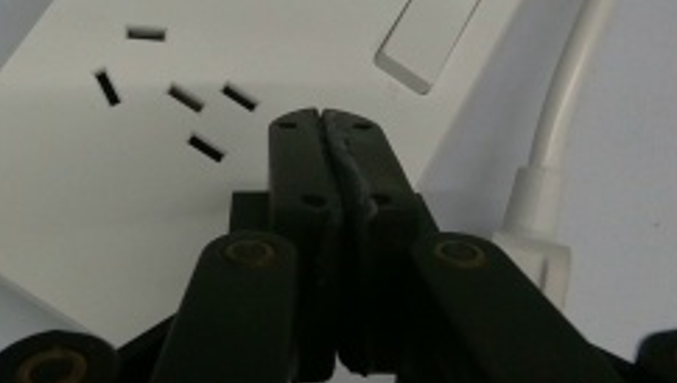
[request] What distance separates the spot at pixel column 130, row 233 from the camera? (Unit: centimetres)
[reply] 11.5 cm
[request] What depth does the camera see the spot at pixel column 314, row 57 at? (Unit: centimetres)
[reply] 12.7 cm
[request] Give the range difference of the spot at pixel column 560, row 76 relative to the spot at pixel column 563, row 272. (Unit: centimetres)
[reply] 2.1 cm
[request] Who's closer to the camera, the spot at pixel column 462, row 345 or the spot at pixel column 29, row 177?
[reply] the spot at pixel column 462, row 345
[request] Distance of the spot at pixel column 454, row 213 from the lens? (Unit: centimetres)
[reply] 15.7 cm
[request] Could you tell me how far apart the spot at pixel column 130, row 233 and the spot at pixel column 314, row 57 really are? (Unit: centimetres)
[reply] 5.2 cm
